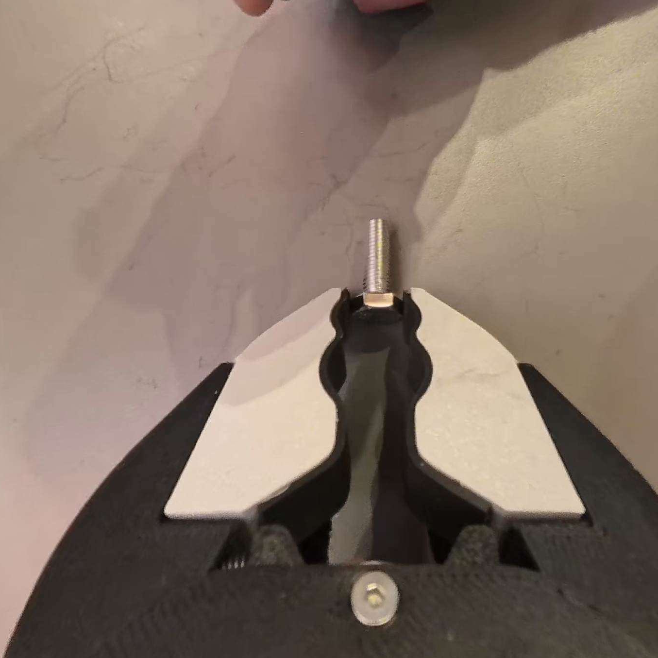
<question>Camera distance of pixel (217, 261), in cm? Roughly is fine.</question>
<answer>approximately 16 cm</answer>
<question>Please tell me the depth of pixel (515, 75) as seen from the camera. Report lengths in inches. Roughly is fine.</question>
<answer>approximately 6 in</answer>
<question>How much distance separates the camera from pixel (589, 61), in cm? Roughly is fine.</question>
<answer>approximately 15 cm</answer>
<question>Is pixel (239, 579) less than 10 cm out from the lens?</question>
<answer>yes</answer>
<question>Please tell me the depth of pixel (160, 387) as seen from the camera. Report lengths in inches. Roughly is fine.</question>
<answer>approximately 6 in</answer>
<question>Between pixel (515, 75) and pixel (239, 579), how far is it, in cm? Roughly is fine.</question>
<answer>approximately 20 cm</answer>
